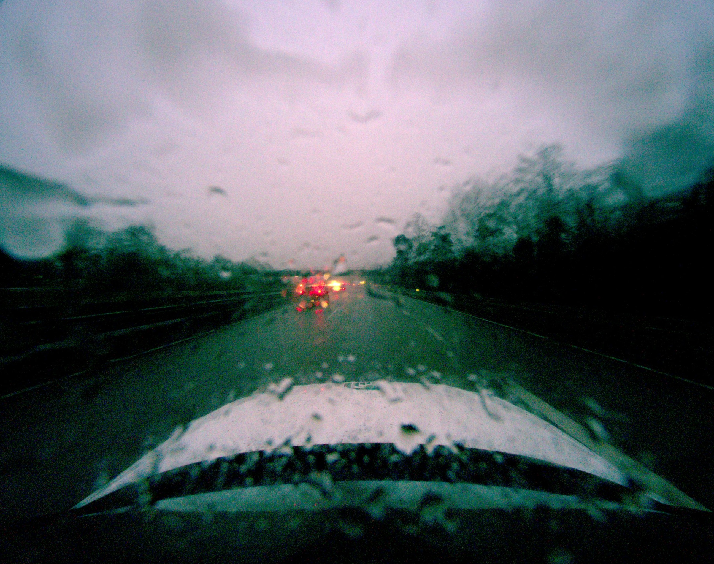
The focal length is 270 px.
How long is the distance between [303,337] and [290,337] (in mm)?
405

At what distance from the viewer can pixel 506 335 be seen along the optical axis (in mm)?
7993

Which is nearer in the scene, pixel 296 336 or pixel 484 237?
pixel 296 336

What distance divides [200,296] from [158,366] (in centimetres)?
583

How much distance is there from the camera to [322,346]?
6549 mm

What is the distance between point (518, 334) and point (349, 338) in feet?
17.7

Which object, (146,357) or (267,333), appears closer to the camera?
(146,357)

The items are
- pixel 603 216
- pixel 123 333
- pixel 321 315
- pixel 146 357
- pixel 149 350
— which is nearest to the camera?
pixel 146 357

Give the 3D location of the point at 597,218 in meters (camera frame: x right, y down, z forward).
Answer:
(26.42, -6.86, 29.94)

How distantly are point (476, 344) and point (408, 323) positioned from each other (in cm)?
315

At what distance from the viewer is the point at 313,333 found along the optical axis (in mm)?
8007

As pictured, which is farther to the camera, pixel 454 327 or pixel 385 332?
pixel 454 327

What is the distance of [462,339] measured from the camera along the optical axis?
283 inches

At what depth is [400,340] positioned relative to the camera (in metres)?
7.19

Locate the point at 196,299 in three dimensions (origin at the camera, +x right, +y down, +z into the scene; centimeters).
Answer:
(-634, 74, 1024)

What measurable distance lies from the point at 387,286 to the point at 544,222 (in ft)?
105

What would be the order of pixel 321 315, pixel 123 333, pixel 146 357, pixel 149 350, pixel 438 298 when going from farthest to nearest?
pixel 438 298, pixel 321 315, pixel 123 333, pixel 149 350, pixel 146 357

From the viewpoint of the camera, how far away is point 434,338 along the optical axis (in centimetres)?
733

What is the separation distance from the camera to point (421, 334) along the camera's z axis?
776 cm

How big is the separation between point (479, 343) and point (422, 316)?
5418 millimetres

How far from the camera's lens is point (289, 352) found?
6154 millimetres

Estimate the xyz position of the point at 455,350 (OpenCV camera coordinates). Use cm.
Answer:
(211, 158, 607)

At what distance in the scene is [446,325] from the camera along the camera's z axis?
9.81m
